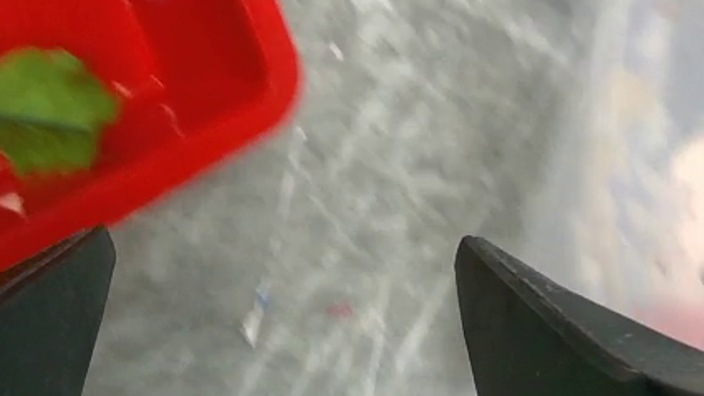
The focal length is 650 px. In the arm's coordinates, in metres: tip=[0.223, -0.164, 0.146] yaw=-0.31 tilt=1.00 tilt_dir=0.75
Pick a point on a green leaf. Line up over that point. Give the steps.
Green leaf: at (47, 111)
Where the gripper would land: (91, 196)
Offset right in the image ≈ -0.026 m
Offset up in the image ≈ 0.033 m
Image right, in the arm's axes = (cos(yaw), sin(yaw)) = (cos(-0.31), sin(-0.31)) = (0.952, -0.305)
Image up, in the arm's axes = (-sin(yaw), cos(yaw)) = (0.305, 0.952)
Move = offset right × image right + offset up × image up = -0.026 × (0.952, -0.305) + 0.033 × (0.305, 0.952) = (-0.015, 0.039) m
Target = tip + move = (0.223, -0.164) + (-0.015, 0.039) = (0.208, -0.125) m
Length of the move = √((-0.015)² + 0.039²) = 0.042 m
Lined up before the move (within 0.02 m)? 0.042 ≥ 0.02, so no
